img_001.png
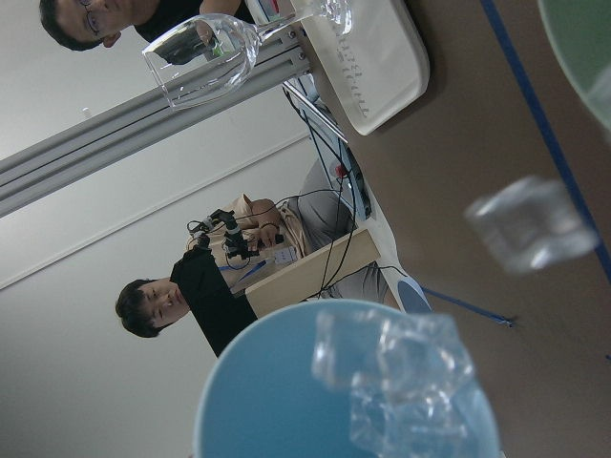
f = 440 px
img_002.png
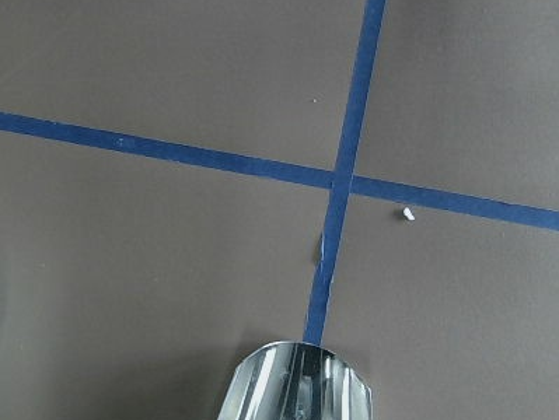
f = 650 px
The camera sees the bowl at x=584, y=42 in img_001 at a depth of 0.16 meters.
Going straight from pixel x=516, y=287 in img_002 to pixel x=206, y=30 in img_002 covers 0.22 meters.
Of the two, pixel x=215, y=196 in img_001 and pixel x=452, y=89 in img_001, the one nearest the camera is pixel x=452, y=89 in img_001.
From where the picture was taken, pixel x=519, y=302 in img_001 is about 0.41 meters away.
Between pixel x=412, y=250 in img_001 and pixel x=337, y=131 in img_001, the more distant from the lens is pixel x=337, y=131 in img_001.
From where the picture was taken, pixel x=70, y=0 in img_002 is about 0.36 meters away.
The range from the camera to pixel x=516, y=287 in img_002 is 0.35 meters.
